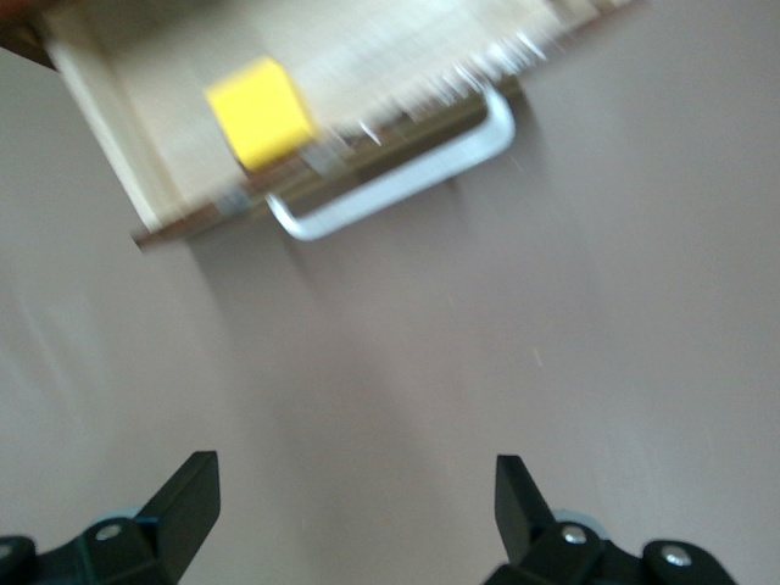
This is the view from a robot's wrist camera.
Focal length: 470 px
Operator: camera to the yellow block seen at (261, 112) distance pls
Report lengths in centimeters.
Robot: 29.1
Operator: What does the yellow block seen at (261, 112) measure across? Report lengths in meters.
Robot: 0.053
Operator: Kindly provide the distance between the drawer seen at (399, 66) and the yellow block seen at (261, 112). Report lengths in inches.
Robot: 4.2
